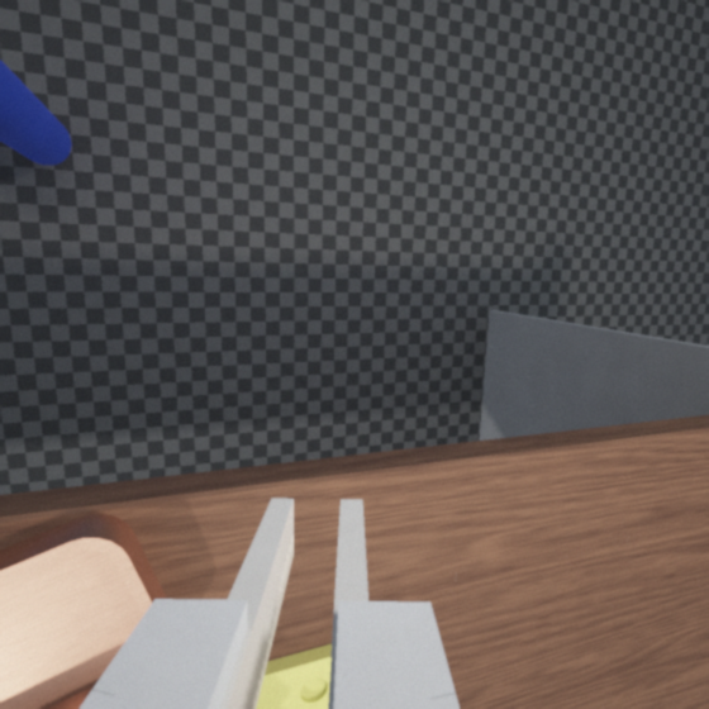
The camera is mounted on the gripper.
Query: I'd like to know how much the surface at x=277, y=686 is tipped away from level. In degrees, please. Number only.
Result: 0
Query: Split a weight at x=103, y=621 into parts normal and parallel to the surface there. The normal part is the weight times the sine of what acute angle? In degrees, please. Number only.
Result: 90
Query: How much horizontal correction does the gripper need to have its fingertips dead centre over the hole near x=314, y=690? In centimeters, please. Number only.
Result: 19
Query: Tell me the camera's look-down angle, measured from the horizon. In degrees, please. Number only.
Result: 68
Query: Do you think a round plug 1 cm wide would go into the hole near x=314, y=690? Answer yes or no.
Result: Yes.
